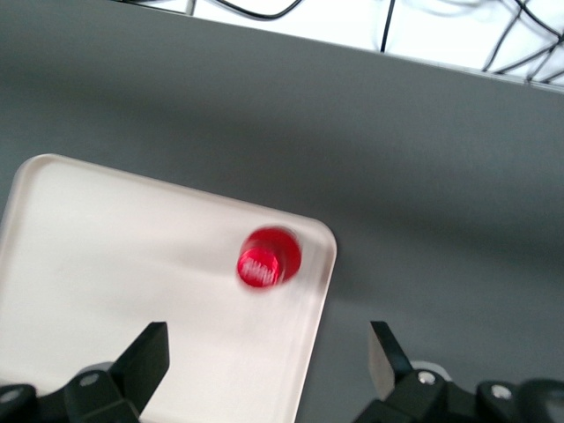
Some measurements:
**Question:** Which of the spot at pixel (233, 348) and the spot at pixel (438, 380) is the camera farther from?
A. the spot at pixel (233, 348)
B. the spot at pixel (438, 380)
**Answer:** A.

**Question:** Less than 7.7 inches between the lens and the spot at pixel (394, 123)?
A. No
B. Yes
**Answer:** A.

**Question:** How far off is the spot at pixel (144, 136) from whoever took this picture?
A. 16.0 inches
B. 7.9 inches
**Answer:** A.

**Question:** What's the range from the camera to the spot at pixel (461, 90)?
A. 15.7 inches
B. 31.0 inches
**Answer:** A.

**Question:** How far does the spot at pixel (144, 136) sit from the spot at pixel (438, 380)?
A. 123.7 inches
B. 62.3 inches
C. 31.4 inches
D. 15.8 inches
**Answer:** D.

**Question:** Work out how far the spot at pixel (156, 23) is from the camera's viewpoint.
A. 8.6 inches
B. 16.2 inches
**Answer:** B.

**Question:** What's the camera depth reading for the spot at pixel (92, 146)?
A. 16.0 inches
B. 7.9 inches
C. 3.9 inches
**Answer:** A.

